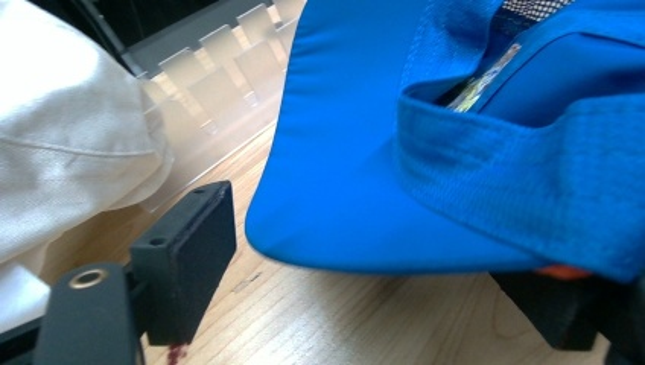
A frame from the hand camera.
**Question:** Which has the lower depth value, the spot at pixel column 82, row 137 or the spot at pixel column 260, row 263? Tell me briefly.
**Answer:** It looks like the spot at pixel column 82, row 137 is nearer.

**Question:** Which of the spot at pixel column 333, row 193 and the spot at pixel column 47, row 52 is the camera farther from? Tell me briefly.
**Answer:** The spot at pixel column 47, row 52 lies farther out.

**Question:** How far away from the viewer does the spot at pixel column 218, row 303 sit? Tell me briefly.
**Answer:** It's 0.184 m away.

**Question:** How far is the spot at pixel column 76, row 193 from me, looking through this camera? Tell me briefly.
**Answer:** Looks like 0.151 m.

